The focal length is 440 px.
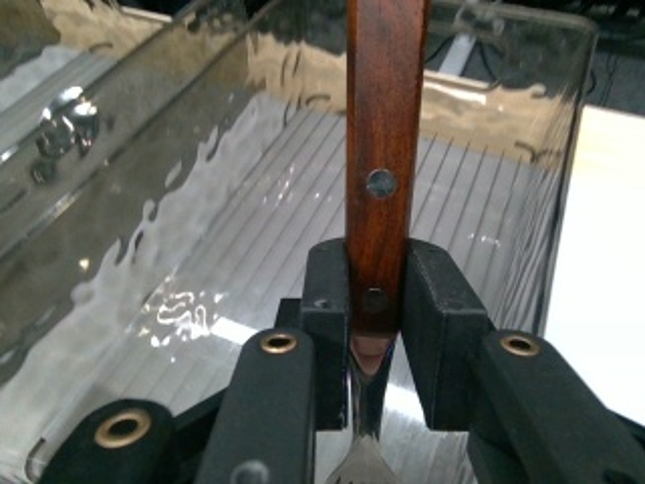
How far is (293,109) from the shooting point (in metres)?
0.276

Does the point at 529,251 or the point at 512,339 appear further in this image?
the point at 529,251

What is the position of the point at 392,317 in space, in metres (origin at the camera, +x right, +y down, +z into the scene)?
(0.014, 0.015, 0.090)

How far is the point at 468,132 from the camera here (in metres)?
0.254

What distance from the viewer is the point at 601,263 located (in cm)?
21.4

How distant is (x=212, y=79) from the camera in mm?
200

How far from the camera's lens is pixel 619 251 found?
218mm

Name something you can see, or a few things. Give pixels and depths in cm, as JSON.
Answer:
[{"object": "utensil", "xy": [385, 152], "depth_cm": 7.7}]

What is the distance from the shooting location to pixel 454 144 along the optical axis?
259 mm

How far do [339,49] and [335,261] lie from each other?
210 millimetres

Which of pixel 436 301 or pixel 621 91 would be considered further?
pixel 621 91

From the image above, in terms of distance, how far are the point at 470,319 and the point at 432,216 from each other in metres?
0.165

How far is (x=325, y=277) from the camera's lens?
0.265 ft

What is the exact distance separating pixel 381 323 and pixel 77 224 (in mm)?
121

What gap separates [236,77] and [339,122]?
3.10 inches

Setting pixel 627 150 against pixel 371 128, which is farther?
pixel 627 150

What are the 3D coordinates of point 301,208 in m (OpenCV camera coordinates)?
(-0.011, -0.018, 0.235)

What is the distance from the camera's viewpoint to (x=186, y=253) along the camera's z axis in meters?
0.221
